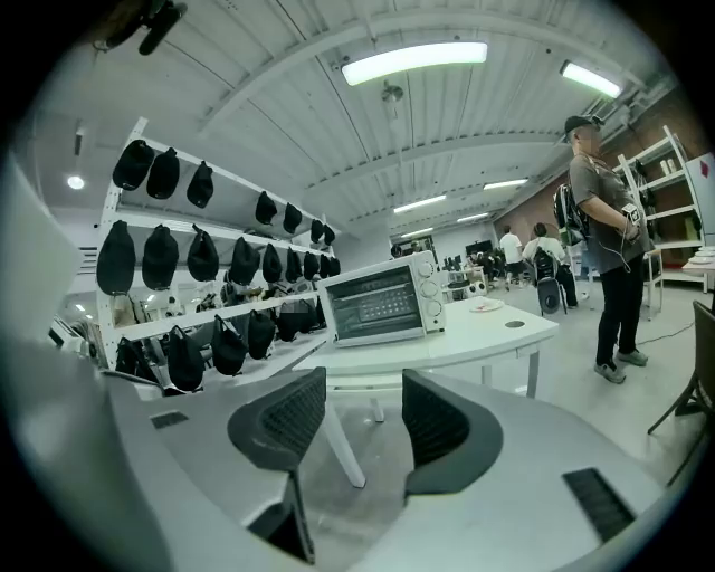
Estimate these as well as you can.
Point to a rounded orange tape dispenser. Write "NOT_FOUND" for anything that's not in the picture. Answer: NOT_FOUND
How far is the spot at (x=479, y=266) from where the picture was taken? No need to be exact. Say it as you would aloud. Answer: Thirteen feet
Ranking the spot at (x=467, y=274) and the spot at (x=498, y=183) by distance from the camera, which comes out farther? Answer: The spot at (x=467, y=274)
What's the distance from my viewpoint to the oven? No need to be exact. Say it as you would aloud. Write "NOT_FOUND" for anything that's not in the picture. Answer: Two feet
